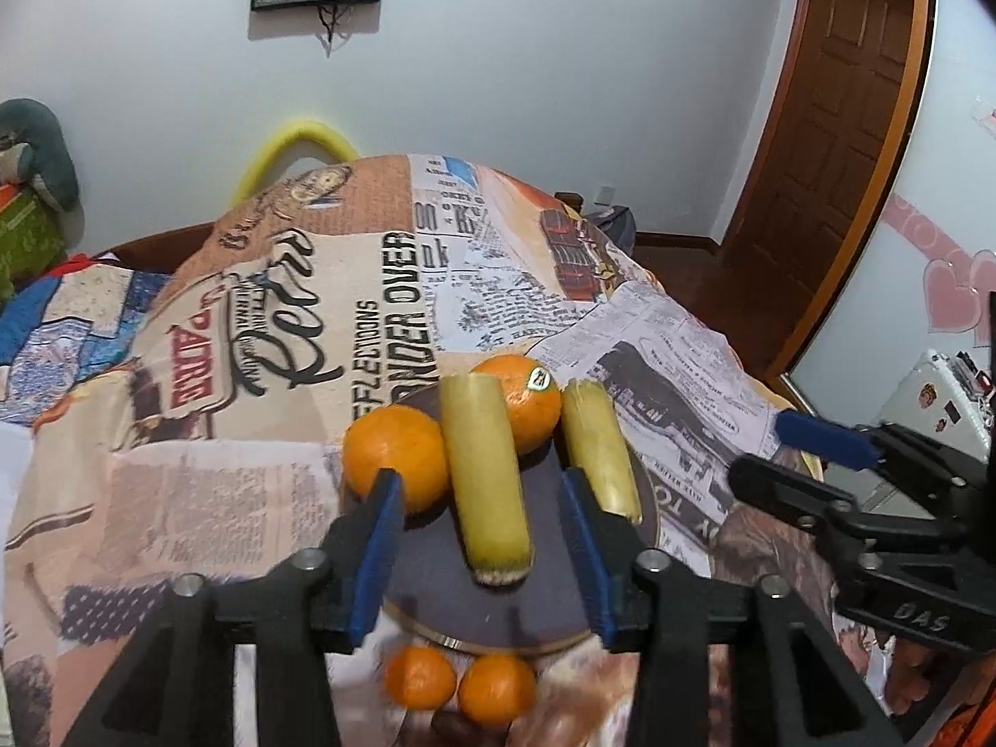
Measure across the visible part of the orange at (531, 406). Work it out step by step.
True size ≈ 5.9 cm
Edges: (502, 354), (548, 437)
Size in pixels = √((548 - 502)² + (437 - 354)²) = 95 px
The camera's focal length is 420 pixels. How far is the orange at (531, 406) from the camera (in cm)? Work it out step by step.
Depth = focal length · true size / size in pixels = 420 · 5.9 / 95 = 26.1 cm
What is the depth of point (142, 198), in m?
1.00
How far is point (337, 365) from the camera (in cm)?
32.7
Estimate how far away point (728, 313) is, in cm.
170.8
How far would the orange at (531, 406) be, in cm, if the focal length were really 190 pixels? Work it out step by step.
Depth = focal length · true size / size in pixels = 190 · 5.9 / 95 = 11.8 cm
